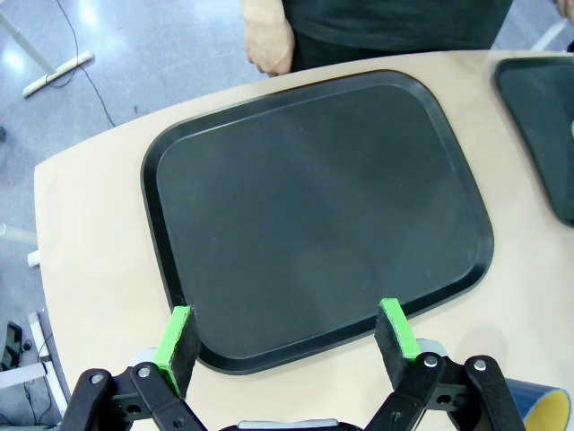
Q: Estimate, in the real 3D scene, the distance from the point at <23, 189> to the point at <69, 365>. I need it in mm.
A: 1402 millimeters
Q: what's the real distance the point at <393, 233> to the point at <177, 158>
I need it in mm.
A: 237 millimeters
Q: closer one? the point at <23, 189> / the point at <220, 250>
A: the point at <220, 250>
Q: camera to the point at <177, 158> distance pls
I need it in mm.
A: 327 millimeters
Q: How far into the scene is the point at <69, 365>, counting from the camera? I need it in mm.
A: 283 millimeters
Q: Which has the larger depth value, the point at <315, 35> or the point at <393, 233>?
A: the point at <315, 35>
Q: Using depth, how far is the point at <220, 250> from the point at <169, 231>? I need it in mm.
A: 56 millimeters
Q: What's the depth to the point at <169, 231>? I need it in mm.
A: 312 millimeters
